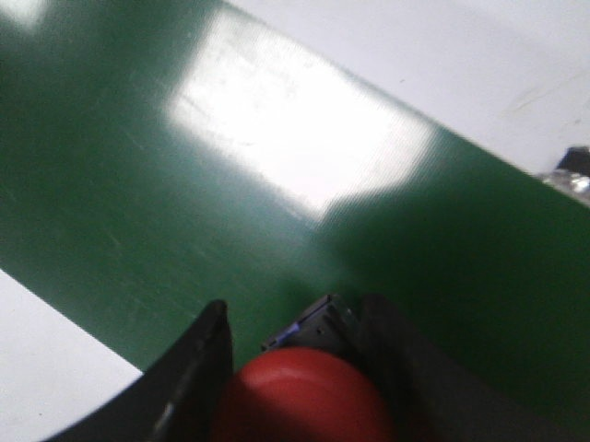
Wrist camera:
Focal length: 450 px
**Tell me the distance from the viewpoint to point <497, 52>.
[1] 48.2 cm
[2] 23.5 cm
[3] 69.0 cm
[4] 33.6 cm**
2

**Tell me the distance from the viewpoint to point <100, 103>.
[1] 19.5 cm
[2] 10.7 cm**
1

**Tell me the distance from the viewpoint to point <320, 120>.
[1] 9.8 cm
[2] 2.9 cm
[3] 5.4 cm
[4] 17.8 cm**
4

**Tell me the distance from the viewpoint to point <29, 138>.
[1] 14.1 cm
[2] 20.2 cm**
2

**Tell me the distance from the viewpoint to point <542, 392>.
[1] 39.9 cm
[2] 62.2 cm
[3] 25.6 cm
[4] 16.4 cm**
4

